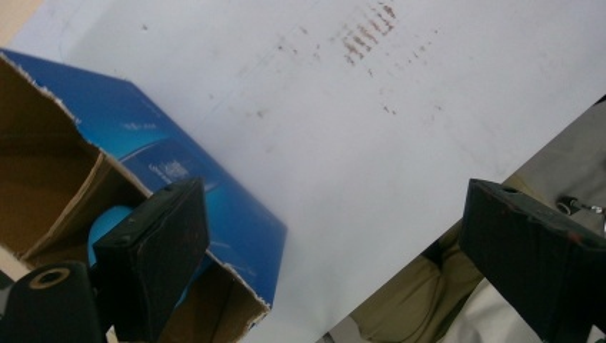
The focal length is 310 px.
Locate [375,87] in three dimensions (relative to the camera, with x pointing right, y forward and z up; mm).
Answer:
(82, 351, 96)

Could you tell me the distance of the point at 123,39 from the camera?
34.2 centimetres

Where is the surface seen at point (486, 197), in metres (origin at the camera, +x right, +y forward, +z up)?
(0.051, 0.085, -0.007)

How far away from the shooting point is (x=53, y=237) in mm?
211

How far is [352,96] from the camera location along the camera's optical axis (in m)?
0.35

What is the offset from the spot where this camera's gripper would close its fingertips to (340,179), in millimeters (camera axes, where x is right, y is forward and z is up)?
(35, 254, -1)

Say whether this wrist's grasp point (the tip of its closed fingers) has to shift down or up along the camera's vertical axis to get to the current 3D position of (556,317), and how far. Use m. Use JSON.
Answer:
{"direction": "down", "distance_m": 0.023}

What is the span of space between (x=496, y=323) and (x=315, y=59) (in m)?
0.42

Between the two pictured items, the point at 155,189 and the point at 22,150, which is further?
the point at 22,150

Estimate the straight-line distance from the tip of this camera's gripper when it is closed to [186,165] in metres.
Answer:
0.21

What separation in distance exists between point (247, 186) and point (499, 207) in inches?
12.23

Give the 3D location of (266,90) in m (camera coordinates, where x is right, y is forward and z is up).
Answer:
(-0.041, 0.350, 0.092)

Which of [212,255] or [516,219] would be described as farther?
[212,255]

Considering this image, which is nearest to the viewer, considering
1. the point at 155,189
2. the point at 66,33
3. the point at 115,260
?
the point at 115,260

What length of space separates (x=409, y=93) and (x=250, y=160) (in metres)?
0.20

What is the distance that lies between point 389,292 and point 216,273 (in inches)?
13.18

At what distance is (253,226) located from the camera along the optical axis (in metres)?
0.30

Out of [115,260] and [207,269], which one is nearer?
[115,260]

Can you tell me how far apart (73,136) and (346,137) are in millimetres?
308

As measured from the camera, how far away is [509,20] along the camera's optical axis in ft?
1.12

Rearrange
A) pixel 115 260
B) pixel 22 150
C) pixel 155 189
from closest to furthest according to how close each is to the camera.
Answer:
pixel 115 260, pixel 155 189, pixel 22 150

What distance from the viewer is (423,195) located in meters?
0.37

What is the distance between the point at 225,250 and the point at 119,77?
25.6 cm

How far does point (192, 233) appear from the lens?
0.293 ft

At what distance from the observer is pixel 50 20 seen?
34.0cm

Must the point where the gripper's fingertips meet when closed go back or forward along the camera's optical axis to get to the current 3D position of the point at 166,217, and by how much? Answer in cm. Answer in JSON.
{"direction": "back", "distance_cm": 3.9}

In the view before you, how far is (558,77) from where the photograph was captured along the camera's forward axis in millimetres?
351
